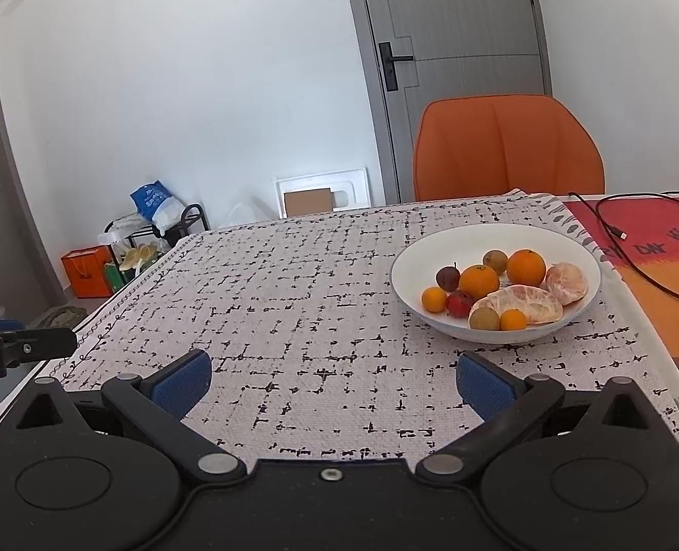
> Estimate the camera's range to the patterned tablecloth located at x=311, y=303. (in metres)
About 0.42 meters.
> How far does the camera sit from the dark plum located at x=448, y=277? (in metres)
About 0.37 meters.
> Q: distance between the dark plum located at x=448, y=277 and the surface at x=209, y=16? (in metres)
About 1.88 meters.
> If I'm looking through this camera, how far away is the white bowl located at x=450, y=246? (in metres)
About 0.42 meters.
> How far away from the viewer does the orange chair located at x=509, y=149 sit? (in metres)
About 0.82 meters.
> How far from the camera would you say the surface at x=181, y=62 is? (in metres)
About 1.64 meters.
